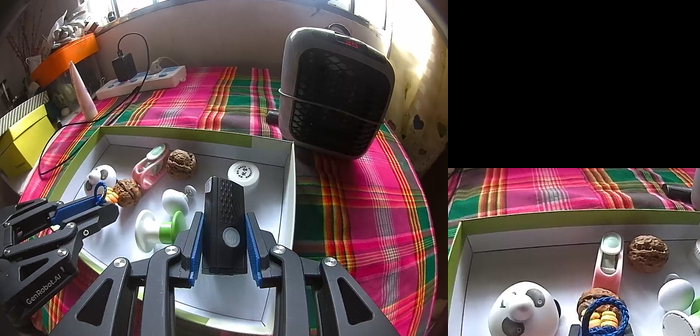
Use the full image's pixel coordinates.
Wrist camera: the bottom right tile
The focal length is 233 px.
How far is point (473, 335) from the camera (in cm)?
13.0
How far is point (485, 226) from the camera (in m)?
0.155
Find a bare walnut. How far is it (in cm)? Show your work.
Position in the image: (647, 253)
Endpoints: (626, 254), (669, 254)
Apparent span = 669 - 626 = 43 px
Real span: about 3.2 cm
Depth = focal length * real span / apparent span = 233 * 3.2 / 43 = 17.3 cm
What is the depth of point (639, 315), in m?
0.157
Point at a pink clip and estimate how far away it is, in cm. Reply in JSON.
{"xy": [609, 265], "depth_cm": 15.6}
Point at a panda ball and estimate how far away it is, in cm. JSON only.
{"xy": [522, 316], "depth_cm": 12.3}
